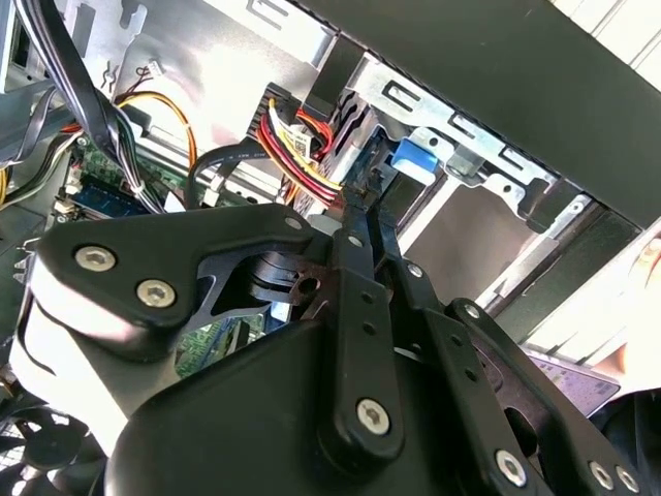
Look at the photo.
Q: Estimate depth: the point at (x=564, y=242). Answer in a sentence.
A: Along the camera's viewing axis, the point at (x=564, y=242) is 0.155 m out.
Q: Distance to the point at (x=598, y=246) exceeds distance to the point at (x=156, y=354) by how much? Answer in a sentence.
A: Along the optical axis, the point at (x=598, y=246) lies beyond the point at (x=156, y=354) by 0.082 m.
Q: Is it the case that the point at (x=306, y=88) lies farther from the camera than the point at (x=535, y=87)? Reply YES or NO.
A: YES
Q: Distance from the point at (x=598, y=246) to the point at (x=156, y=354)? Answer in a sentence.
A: The distance of the point at (x=156, y=354) from the point at (x=598, y=246) is about 0.155 m.
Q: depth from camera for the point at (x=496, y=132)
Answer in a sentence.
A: From the lens, the point at (x=496, y=132) is about 0.134 m away.
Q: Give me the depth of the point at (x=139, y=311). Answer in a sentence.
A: The point at (x=139, y=311) lies at roughly 0.067 m from the camera.
